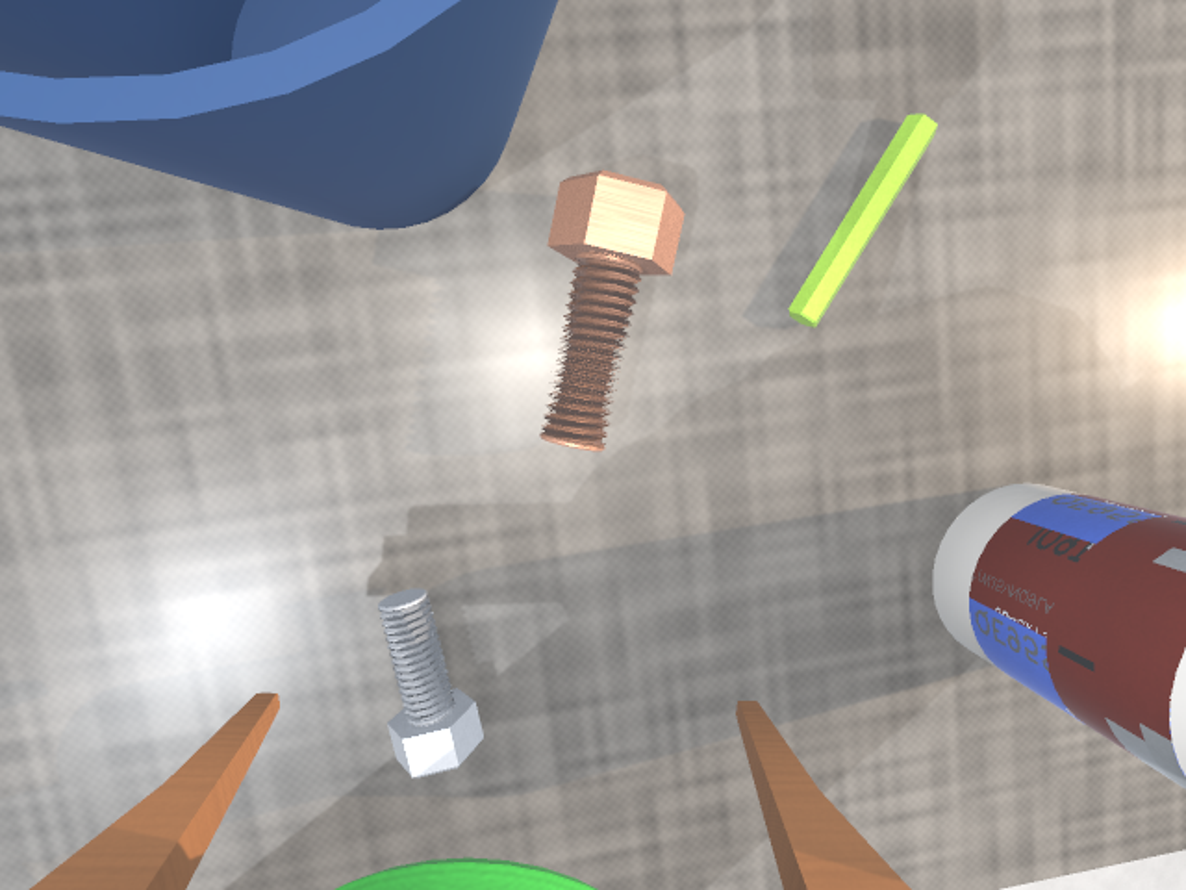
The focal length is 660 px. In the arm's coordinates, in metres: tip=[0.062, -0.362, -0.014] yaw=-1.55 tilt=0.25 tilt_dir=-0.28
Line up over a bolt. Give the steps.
Bolt: at (425, 690)
Spot straight below the gripper: (512, 634)
Gap right in the image: about -0.020 m
Gap up in the image: about -0.007 m
Image right, in the arm's axes = (cos(yaw), sin(yaw)) = (cos(-1.55), sin(-1.55)) = (0.021, -1.000)
Image up, in the arm's axes = (-sin(yaw), cos(yaw)) = (1.000, 0.021)
Move = gap right * image right + gap up * image up = -0.020 * (0.021, -1.000) + (-0.007) * (1.000, 0.021) = (-0.007, 0.020) m
Goal = tip + move = (0.062, -0.362) + (-0.007, 0.020) = (0.055, -0.342) m
Distance to move = sqrt((-0.007)^2 + 0.020^2) = 0.021 m
Lined up to begin with (within 0.02 m)? 0.021 >= 0.02, so no
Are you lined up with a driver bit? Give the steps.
Driver bit: at (862, 219)
Spot straight below the gripper: (512, 634)
Gap right in the image: about 0.081 m
Gap up in the image: about 0.107 m
Image right, in the arm's axes = (cos(yaw), sin(yaw)) = (cos(-1.55), sin(-1.55)) = (0.021, -1.000)
Image up, in the arm's axes = (-sin(yaw), cos(yaw)) = (1.000, 0.021)
Move = gap right * image right + gap up * image up = 0.081 * (0.021, -1.000) + 0.107 * (1.000, 0.021) = (0.109, -0.079) m
Goal = tip + move = (0.062, -0.362) + (0.109, -0.079) = (0.171, -0.441) m
Distance to move = sqrt(0.109^2 + (-0.079)^2) = 0.135 m
Lined up (within 0.02 m)? 0.135 >= 0.02, so no
